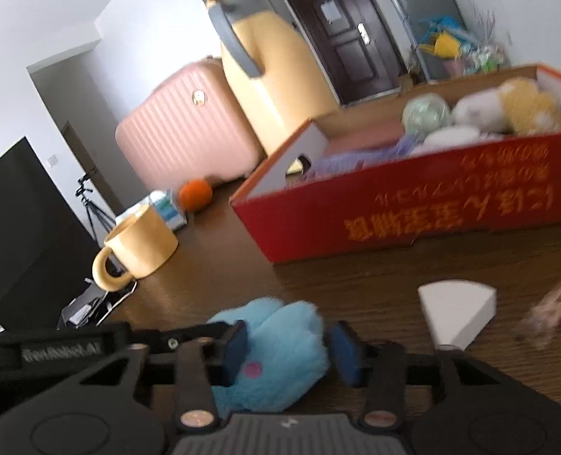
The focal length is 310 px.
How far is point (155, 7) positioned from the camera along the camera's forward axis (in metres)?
2.298

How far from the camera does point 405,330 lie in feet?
0.523

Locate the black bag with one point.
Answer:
(9,220)

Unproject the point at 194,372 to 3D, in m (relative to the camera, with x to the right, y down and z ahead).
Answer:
(-0.023, 0.038, 0.073)

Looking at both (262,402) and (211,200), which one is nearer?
(262,402)

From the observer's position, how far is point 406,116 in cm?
31.2

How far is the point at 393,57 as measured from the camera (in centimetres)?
377.8

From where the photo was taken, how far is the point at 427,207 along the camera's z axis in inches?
7.47

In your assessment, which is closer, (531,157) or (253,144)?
(531,157)

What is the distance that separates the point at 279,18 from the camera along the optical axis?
391 millimetres

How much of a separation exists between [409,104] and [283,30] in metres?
0.214

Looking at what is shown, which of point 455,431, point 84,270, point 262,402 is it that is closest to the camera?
point 455,431

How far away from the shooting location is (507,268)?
0.152 metres

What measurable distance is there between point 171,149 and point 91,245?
0.792 ft

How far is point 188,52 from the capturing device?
8.311ft

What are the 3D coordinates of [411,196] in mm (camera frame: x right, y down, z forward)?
(85, -21, 189)

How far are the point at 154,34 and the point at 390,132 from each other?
10.308 feet

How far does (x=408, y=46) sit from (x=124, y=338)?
470.1 centimetres
